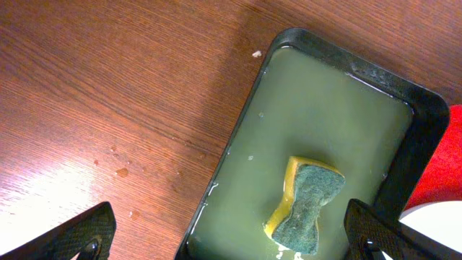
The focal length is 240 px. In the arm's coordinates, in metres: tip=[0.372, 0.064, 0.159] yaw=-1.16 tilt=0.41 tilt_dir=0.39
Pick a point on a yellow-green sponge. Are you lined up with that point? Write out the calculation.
Yellow-green sponge: at (313, 180)
Going straight down, the gripper lands at: (229, 154)
Offset right in the picture ~ 0.086 m
Offset up in the picture ~ -0.022 m
Picture right, in the arm's axes = (cos(yaw), sin(yaw)) = (cos(-1.16), sin(-1.16)) = (0.399, -0.917)
Picture up, in the arm's axes = (-sin(yaw), cos(yaw)) = (0.917, 0.399)
Move = offset right * picture right + offset up * picture up = 0.086 * (0.399, -0.917) + (-0.022) * (0.917, 0.399) = (0.014, -0.088) m
Target = tip + move = (0.372, 0.064) + (0.014, -0.088) = (0.386, -0.024) m
Distance to move = sqrt(0.014**2 + (-0.088)**2) = 0.089 m
Lined up (within 0.02 m)? 0.089 >= 0.02, so no
